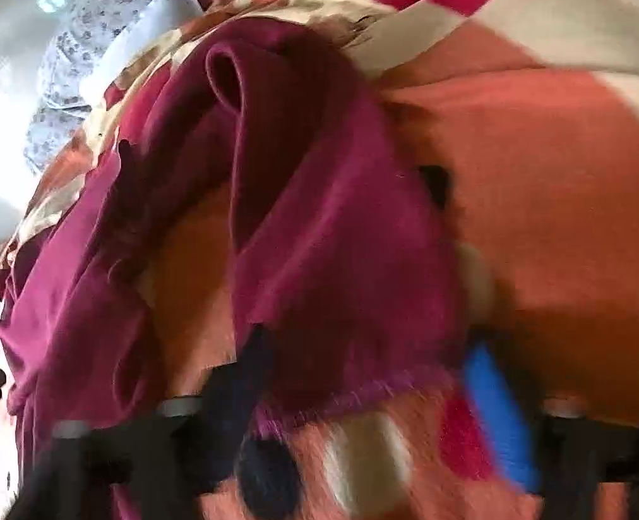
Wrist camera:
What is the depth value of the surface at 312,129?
19.5 cm
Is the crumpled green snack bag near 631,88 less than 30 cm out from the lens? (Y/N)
not in this picture
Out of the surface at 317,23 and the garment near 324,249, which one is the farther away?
the surface at 317,23
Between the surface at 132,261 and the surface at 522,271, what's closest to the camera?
the surface at 522,271
